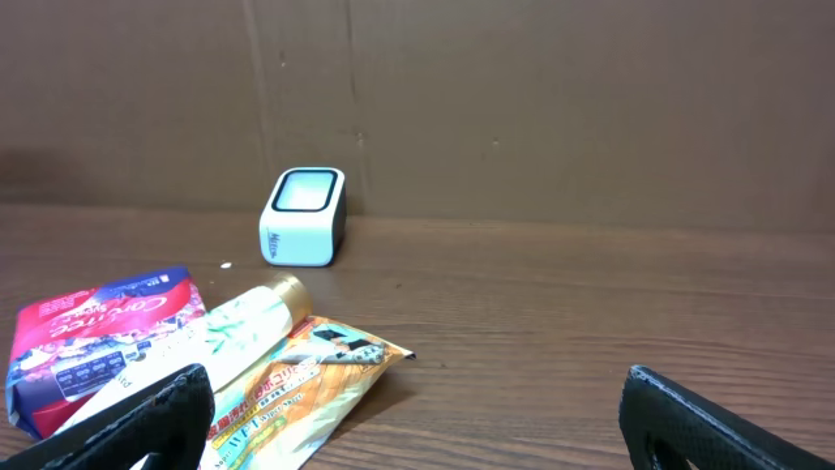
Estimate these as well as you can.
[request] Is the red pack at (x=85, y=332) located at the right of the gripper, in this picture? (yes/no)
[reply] No.
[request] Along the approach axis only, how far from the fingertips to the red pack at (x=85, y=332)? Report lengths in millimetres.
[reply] 181 millimetres.
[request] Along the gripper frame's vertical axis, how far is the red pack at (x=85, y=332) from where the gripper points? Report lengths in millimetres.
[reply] Down by 127 millimetres.
